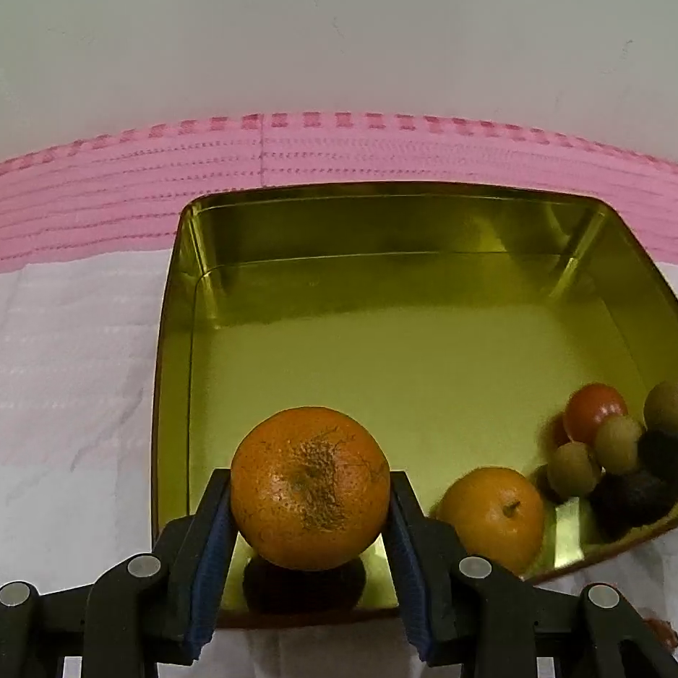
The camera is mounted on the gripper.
Does nudging the orange at (309, 488) on its right side, as the camera sees it, move it farther or closer, relative to the red tomato at (595, 408)?
farther
Should the photographer's focus distance for the red tomato at (595, 408) be set farther or nearer compared with that for the orange at (309, 488)?
farther
If x-coordinates increased from the right edge toward the left edge, would the orange at (309, 488) have a lower x-coordinate than the red tomato at (595, 408)?
no
Would the orange at (309, 488) need a longer hook than the red tomato at (595, 408) to pull it in to the camera?
no
